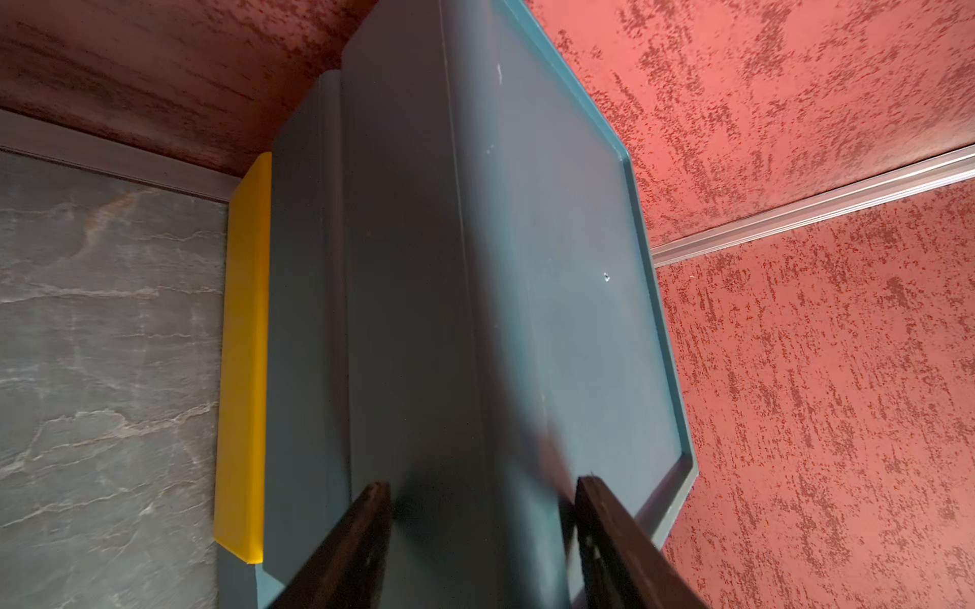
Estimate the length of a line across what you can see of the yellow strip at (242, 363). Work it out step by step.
True span ≈ 19.8 cm
Edges: (238, 556), (246, 173)
Span in the image = √((246 - 238)² + (556 - 173)²) = 383 px
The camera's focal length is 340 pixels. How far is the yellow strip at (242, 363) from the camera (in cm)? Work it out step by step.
Distance = focal length · true span / span in the image = 340 · 19.8 / 383 = 17.6 cm
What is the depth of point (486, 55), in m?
0.104
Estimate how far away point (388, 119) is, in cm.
11.9
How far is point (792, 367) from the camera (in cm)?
56.7
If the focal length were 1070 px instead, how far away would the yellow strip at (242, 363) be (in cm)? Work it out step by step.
Distance = focal length · true span / span in the image = 1070 · 19.8 / 383 = 55.3 cm
